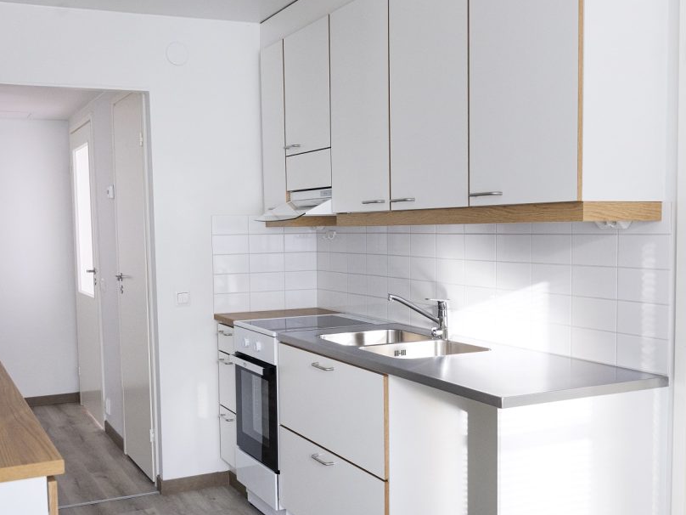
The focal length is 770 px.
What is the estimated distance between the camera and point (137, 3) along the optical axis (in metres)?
3.80

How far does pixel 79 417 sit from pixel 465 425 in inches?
167

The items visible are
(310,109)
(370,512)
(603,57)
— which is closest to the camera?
(603,57)

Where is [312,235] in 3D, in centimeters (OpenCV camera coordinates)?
(-17, -12, 442)

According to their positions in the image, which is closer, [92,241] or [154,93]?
[154,93]

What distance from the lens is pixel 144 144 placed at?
13.5 ft

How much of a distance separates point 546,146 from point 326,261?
2273mm

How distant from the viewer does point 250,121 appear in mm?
4255

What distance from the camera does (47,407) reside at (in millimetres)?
6298

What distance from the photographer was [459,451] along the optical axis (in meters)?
2.56

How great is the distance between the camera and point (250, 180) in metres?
4.26

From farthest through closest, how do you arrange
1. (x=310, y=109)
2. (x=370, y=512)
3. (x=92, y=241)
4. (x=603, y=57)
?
1. (x=92, y=241)
2. (x=310, y=109)
3. (x=370, y=512)
4. (x=603, y=57)

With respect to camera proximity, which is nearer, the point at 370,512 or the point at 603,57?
the point at 603,57

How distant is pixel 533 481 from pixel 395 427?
584 millimetres

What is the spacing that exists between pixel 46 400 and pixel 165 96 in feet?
11.2

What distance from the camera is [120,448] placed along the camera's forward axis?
5106mm

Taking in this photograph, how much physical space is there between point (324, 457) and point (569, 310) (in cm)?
113

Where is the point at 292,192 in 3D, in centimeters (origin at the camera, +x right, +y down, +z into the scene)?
(-26, -33, 396)

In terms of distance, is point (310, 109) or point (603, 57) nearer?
point (603, 57)

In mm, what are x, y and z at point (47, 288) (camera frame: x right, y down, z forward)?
(-2420, 254, 6350)

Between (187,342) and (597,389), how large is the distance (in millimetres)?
2515

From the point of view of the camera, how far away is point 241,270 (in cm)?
425

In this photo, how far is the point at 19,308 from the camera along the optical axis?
6.24m
